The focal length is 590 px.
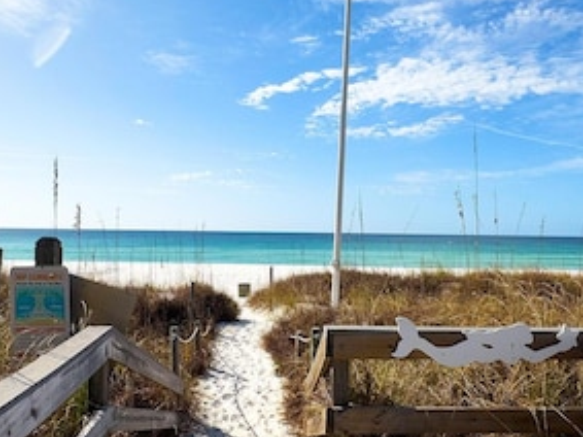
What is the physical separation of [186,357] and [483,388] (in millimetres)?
3039

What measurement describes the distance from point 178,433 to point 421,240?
5041cm

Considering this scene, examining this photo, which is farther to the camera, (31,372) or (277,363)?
(277,363)

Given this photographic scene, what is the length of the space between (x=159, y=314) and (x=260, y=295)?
434cm

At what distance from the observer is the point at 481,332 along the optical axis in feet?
9.94

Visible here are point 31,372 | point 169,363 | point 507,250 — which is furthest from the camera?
point 507,250

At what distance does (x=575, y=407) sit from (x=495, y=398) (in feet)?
1.36

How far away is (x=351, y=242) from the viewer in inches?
2046

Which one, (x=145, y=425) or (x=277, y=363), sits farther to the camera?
(x=277, y=363)

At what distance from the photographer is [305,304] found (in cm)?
916

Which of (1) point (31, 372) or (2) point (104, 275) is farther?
(2) point (104, 275)

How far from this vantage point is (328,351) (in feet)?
10.1

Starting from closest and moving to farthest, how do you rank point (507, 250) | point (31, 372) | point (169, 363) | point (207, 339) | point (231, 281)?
point (31, 372), point (169, 363), point (207, 339), point (507, 250), point (231, 281)

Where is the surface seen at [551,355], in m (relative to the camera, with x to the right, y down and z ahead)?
(1.30, 0.70, 3.07)

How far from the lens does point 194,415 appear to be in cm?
450

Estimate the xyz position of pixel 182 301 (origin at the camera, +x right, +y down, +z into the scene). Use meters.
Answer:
(-1.65, 1.27, 8.70)

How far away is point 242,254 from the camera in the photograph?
36348 mm

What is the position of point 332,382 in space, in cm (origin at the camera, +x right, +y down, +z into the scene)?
(21, 87, 310)

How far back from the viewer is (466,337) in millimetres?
3030

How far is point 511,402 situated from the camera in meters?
3.42

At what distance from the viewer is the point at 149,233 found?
61077mm

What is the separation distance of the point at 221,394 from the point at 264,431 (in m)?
0.96

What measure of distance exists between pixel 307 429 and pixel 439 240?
49.8 m
